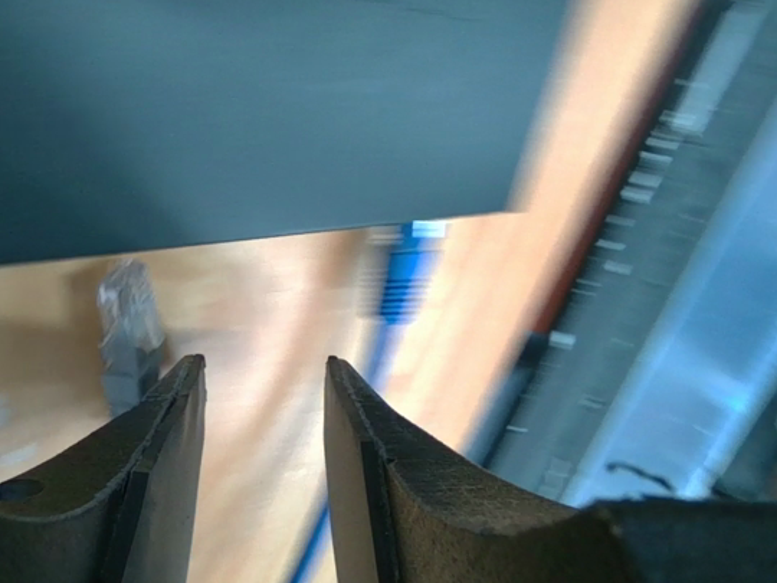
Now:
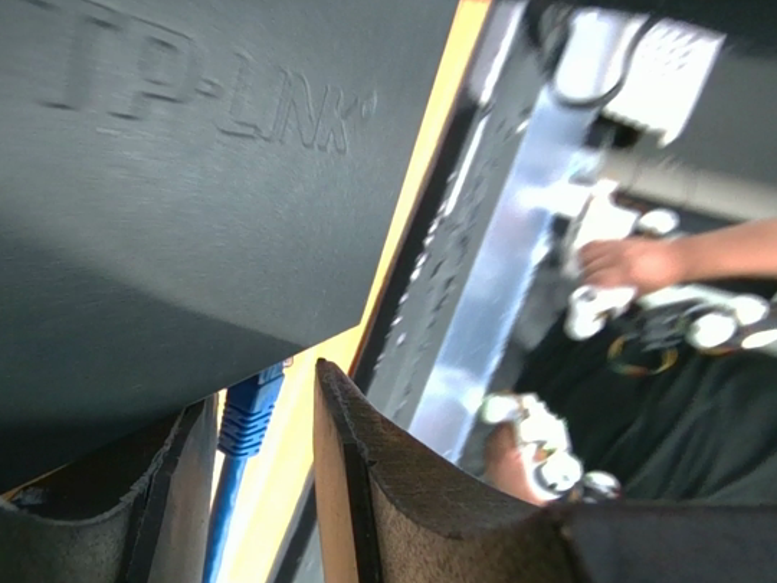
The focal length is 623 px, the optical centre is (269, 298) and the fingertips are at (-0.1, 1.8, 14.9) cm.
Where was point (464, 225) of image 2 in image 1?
[715, 146]
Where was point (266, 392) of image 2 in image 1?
[410, 256]
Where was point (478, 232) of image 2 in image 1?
[738, 157]
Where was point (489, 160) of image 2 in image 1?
[756, 67]
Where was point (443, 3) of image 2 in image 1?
out of view
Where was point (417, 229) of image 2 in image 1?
[643, 146]
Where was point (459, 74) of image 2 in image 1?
out of view
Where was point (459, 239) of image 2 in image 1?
[711, 164]
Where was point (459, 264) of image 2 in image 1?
[716, 196]
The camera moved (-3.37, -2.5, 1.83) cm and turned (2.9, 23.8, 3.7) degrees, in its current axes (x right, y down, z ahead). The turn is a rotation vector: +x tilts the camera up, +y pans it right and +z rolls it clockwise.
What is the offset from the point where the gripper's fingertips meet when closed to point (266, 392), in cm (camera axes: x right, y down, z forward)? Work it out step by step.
Same point in image 1: (410, 256)
Lens distortion: small
Corrected for the turn = (410, 256) rotated by (-2.9, -23.8, -3.7) degrees = (145, 288)
Shift in x = 145 − 266 = -121 px
Pixels from centre = 145 − 269 = -124 px
Depth = (focal length × move right − pixels from centre × move ahead) ÷ shift = (623 × (-3.37) − (-124) × 1.83) ÷ (-121) = (-2099.51 − (-226.92)) ÷ (-121) = -1872.59 ÷ (-121) = 15.5 cm
Right of the camera = (x − centre x) × depth ÷ focal length = (266 − 269) × 15.5 ÷ 623 = -0.1 cm
Down from the camera = (y − centre y) × depth ÷ focal length = (392 − 298) × 15.5 ÷ 623 = 2.3 cm
Offset = (right, down, depth) − fingertips = (-0.1, 2.3, 15.5) − (-0.1, 1.8, 14.9) = (0.0, 0.5, 0.6) cm
Between the fingers? yes
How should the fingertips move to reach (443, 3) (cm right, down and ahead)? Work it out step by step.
Same point in image 1: out of view, so can't triangulate
Depth ≈ 13.8 cm
Right of the camera = (x − centre x) × depth ÷ focal length = (443 − 269) × 13.8 ÷ 623 = 3.9 cm
Down from the camera = (y − centre y) × depth ÷ focal length = (3 − 298) × 13.8 ÷ 623 = -6.5 cm
Offset = (right, down, depth) − fingertips = (3.9, -6.5, 13.8) − (-0.1, 1.8, 14.9) = (4.0, -8.3, -1.1) cm
Between the fingers? no
